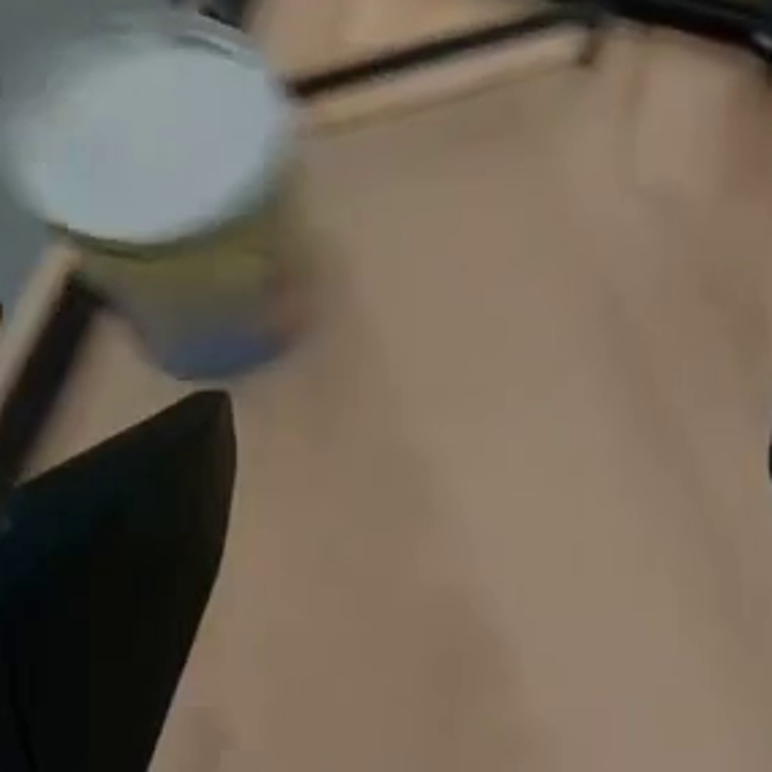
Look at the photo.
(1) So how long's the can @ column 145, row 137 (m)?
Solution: 0.101
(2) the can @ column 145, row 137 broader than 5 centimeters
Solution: yes
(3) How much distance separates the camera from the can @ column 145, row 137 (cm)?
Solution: 21.0
